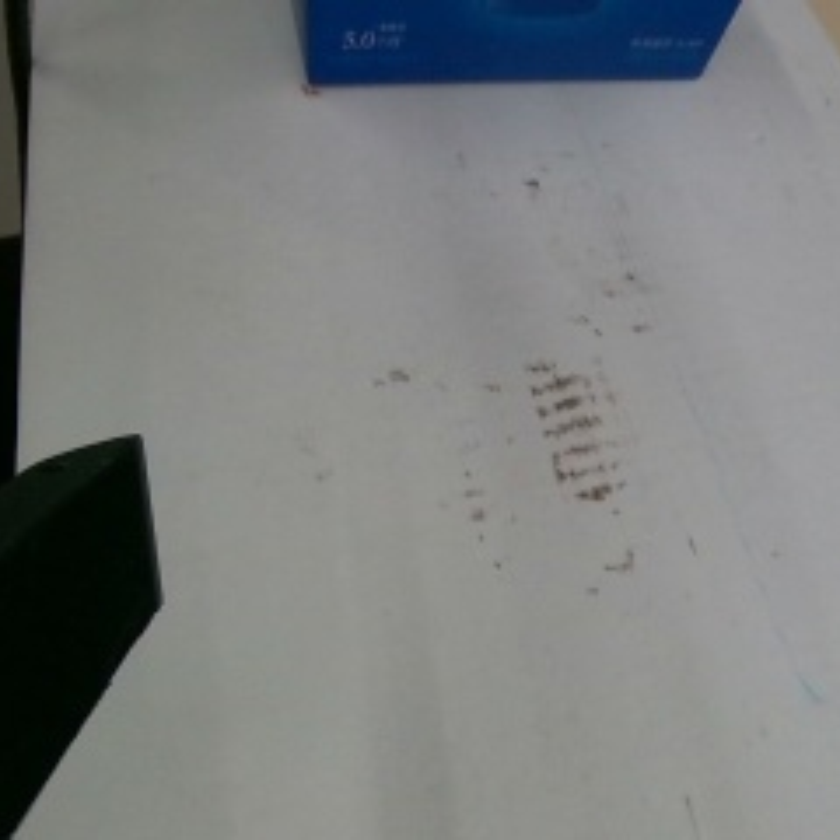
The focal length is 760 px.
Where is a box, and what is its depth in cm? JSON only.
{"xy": [512, 43], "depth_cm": 42.4}
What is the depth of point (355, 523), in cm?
31.8
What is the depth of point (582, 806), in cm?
28.0
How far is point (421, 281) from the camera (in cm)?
37.7
